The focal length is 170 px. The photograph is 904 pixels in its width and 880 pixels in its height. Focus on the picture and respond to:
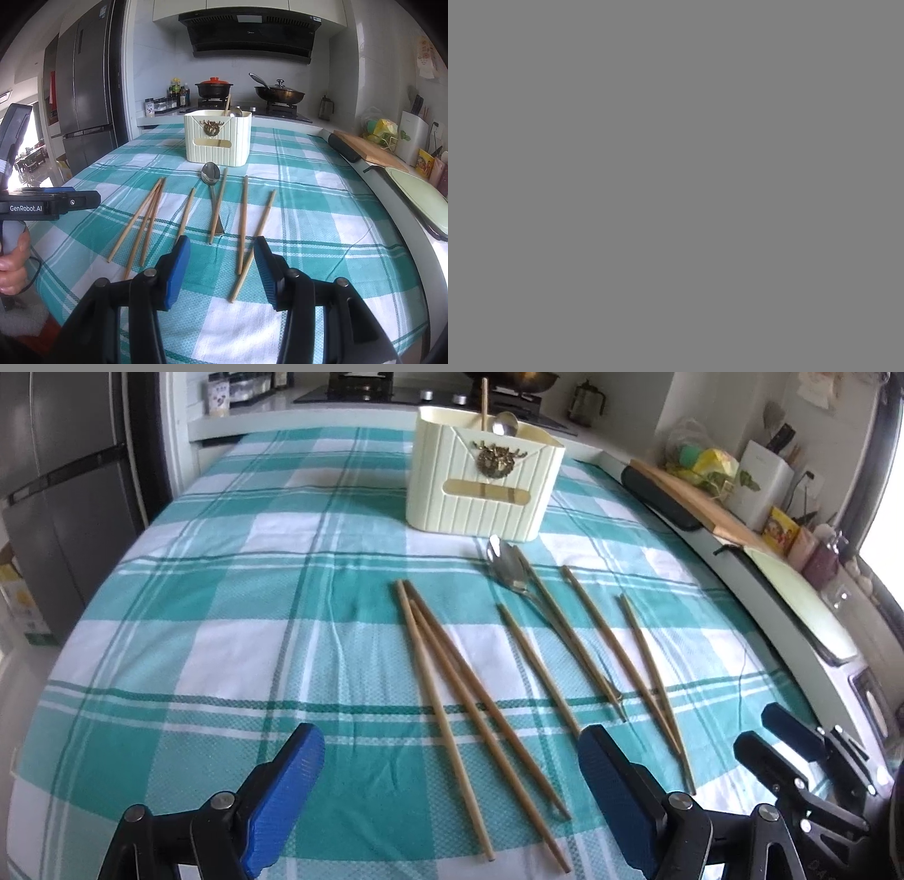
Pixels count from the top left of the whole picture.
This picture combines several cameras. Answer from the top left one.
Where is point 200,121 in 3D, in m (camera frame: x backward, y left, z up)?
(-0.382, 0.047, 0.170)

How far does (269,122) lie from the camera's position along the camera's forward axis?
75.7 cm

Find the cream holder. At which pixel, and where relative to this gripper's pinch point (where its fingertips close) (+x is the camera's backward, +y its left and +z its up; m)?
[217,137], offset (-0.265, 0.009, 0.172)

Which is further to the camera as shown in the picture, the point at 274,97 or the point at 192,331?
the point at 274,97

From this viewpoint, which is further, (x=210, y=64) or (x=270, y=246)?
(x=210, y=64)

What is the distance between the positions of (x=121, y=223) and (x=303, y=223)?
30.5cm

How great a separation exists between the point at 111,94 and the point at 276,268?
3.745 ft

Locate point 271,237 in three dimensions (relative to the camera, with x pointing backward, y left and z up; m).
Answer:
(-0.238, -0.073, -0.064)

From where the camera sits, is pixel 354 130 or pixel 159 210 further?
pixel 354 130

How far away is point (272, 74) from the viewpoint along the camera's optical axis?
1056 millimetres

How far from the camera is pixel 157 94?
1.025 m

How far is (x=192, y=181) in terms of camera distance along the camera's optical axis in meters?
0.367

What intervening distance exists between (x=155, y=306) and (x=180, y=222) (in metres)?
0.203

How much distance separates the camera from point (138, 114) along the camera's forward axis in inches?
34.97

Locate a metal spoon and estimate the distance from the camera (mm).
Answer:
(210, 173), 365 mm

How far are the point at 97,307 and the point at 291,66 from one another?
4.973 ft

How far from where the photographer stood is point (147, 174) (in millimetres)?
398

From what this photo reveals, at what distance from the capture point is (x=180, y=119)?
2.737ft

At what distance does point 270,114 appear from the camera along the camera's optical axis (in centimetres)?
87.8
